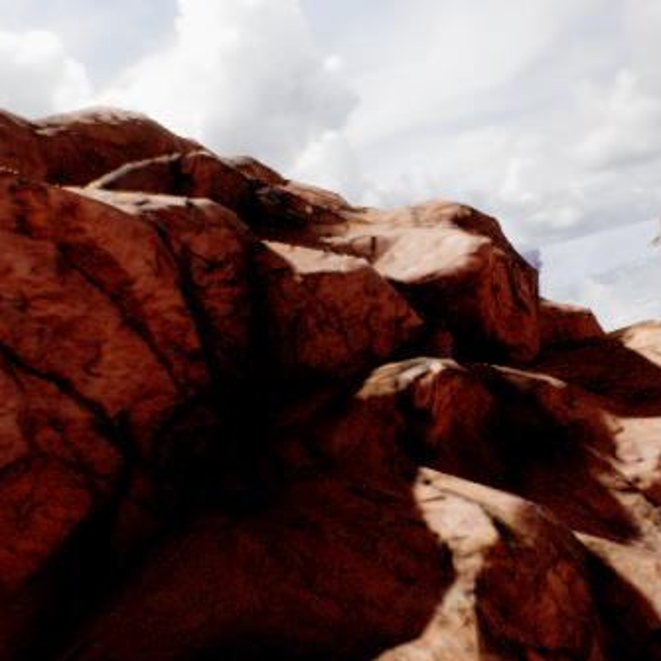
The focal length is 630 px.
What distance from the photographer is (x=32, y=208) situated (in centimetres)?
1718

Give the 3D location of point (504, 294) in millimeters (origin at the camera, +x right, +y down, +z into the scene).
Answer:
(7776, -1542, 27440)

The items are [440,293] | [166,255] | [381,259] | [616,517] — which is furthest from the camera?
[381,259]

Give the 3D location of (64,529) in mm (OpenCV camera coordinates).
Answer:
(-5349, 4089, 13289)

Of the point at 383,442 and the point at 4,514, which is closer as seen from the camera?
the point at 4,514

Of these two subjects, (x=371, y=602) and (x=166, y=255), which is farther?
(x=166, y=255)

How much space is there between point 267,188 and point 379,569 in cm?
2224

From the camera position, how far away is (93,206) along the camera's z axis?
1792 cm

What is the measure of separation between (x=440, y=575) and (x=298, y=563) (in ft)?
8.97

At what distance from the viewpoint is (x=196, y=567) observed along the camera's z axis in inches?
471

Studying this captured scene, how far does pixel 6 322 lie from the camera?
1553cm

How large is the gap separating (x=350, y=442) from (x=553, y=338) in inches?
876

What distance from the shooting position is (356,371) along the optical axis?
63.9 feet

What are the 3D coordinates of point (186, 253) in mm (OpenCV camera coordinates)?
(-4501, -2414, 20997)

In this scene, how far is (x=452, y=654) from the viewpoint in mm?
9552

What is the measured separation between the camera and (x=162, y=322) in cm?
1918

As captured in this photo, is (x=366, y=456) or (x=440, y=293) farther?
(x=440, y=293)

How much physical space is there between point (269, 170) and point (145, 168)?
1877 centimetres

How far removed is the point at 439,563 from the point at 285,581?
117 inches

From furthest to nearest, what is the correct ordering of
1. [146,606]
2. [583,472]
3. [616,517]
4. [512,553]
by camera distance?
[583,472]
[616,517]
[512,553]
[146,606]

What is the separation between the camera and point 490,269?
25087 millimetres

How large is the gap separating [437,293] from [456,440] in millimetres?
8047

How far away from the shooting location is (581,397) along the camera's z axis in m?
21.4
